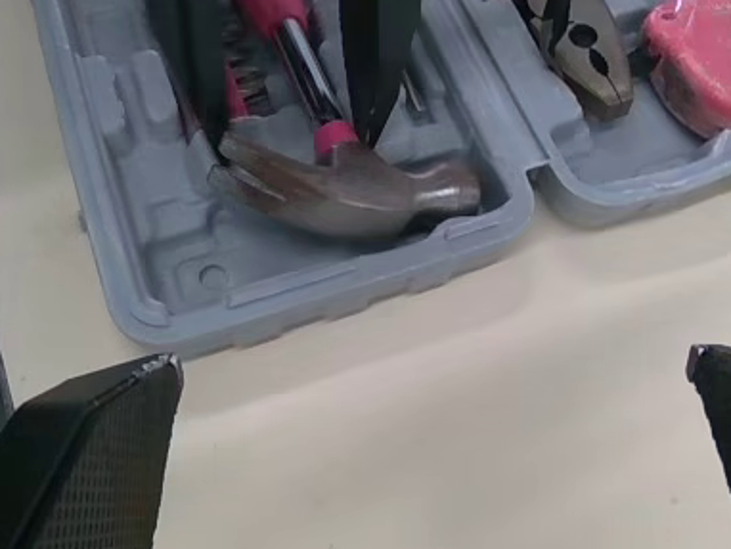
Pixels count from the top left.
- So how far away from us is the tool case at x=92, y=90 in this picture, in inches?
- 9.0 in
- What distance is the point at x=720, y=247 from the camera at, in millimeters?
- 233 mm
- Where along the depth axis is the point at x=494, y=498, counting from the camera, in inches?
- 7.7 in
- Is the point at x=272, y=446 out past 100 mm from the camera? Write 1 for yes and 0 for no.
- 1
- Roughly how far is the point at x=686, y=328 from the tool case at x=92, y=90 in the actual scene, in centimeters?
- 19.0 cm
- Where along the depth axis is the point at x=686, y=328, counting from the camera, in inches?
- 8.6 in
